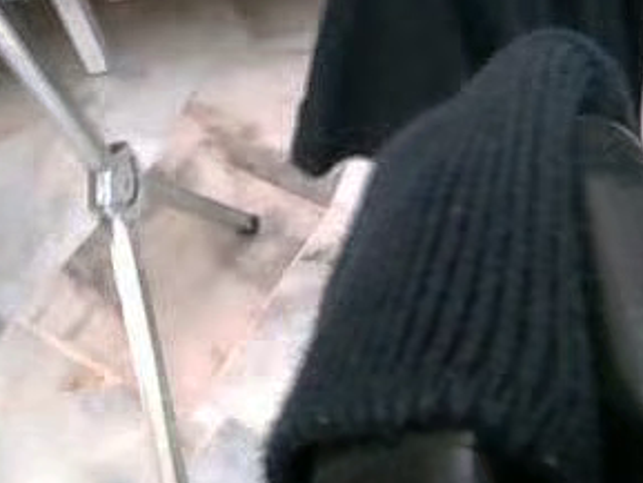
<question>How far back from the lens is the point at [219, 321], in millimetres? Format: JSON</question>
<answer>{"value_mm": 1082}</answer>
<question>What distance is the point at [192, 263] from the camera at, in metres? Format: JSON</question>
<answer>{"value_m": 1.166}</answer>
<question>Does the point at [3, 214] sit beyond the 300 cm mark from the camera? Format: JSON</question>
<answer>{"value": false}</answer>
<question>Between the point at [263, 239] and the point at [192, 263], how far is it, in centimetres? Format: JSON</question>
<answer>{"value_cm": 9.5}</answer>
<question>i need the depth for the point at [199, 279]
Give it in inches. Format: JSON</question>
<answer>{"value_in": 45.0}</answer>
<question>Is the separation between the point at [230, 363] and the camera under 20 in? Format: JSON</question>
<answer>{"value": false}</answer>
